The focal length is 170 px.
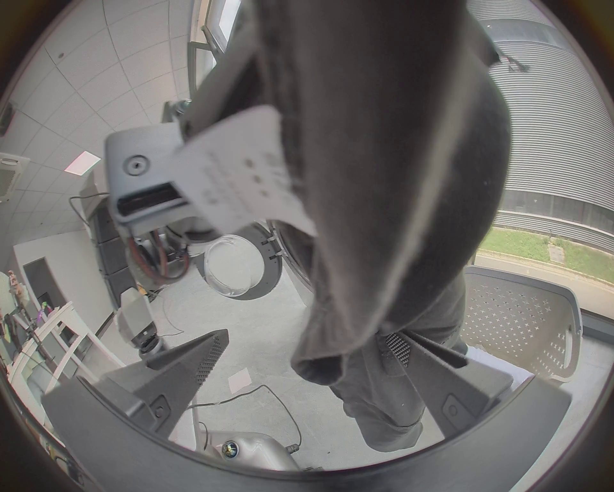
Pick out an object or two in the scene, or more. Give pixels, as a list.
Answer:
- cable [281, 402]
- basket [518, 320]
- cloth [384, 159]

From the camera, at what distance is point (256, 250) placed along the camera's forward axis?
2.335ft
